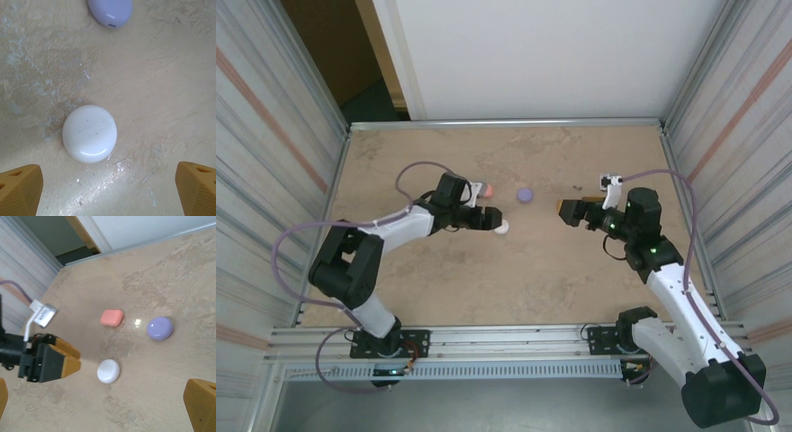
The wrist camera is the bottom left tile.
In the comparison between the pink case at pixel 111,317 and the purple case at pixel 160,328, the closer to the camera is the purple case.
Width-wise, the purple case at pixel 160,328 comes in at 50 mm.
